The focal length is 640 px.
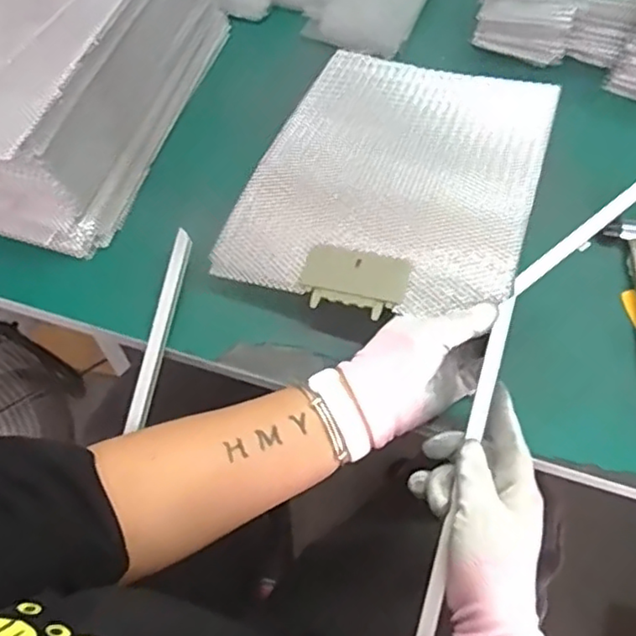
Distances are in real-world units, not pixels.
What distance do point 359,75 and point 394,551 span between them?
487 millimetres

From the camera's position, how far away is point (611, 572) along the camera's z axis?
1.21 m

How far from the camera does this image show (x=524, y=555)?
16.19 inches

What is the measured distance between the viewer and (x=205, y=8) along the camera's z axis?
0.68 m

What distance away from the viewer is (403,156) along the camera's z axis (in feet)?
1.93

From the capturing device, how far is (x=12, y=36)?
1.628 feet

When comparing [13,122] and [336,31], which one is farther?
[336,31]

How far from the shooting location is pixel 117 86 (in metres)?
0.55

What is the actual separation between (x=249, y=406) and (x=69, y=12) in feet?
1.11

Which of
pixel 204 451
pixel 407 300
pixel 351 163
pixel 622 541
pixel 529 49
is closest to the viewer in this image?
pixel 204 451

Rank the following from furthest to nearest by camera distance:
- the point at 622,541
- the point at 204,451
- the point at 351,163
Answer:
1. the point at 622,541
2. the point at 351,163
3. the point at 204,451

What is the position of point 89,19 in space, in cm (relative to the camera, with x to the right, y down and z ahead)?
(-18.0, -23.6, 51.1)

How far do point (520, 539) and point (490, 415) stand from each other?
90mm

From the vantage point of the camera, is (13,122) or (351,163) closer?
(13,122)

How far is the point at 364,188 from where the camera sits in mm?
564

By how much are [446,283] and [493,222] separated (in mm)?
73

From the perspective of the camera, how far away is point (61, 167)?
0.50m

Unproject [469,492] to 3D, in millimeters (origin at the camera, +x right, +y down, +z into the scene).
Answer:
(102, 118, 427)

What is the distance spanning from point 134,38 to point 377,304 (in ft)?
1.02

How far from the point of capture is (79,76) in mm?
491

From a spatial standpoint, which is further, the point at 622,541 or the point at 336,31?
the point at 622,541

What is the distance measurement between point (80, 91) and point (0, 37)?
7.2cm

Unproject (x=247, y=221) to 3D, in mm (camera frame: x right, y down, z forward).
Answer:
(-61, -84, 558)
